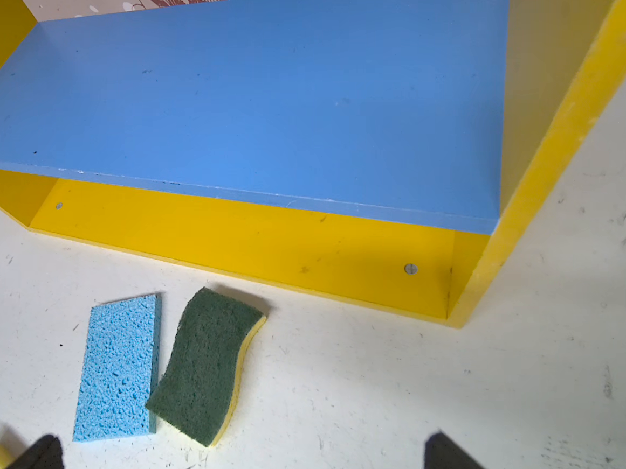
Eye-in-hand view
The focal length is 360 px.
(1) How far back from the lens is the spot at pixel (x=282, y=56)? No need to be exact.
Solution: 28 centimeters
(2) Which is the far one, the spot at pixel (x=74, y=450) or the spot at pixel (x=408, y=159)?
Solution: the spot at pixel (x=74, y=450)
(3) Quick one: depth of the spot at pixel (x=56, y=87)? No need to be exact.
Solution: 32 centimeters
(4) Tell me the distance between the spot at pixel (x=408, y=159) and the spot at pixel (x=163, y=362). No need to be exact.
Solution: 26 centimeters
